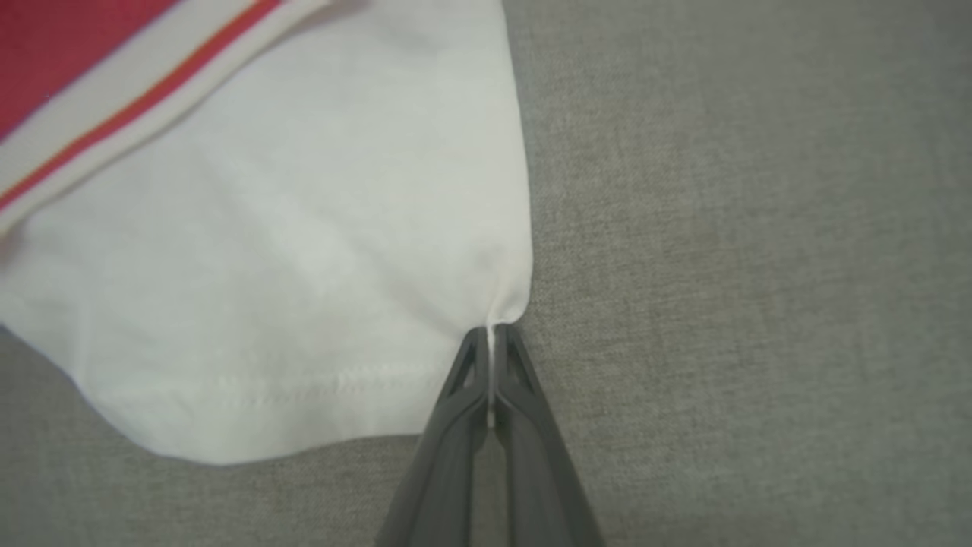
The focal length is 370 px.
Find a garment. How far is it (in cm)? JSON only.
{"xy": [251, 286], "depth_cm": 9.9}
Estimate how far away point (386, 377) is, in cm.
9.5
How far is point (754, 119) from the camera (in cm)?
9.1
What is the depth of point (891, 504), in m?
0.084
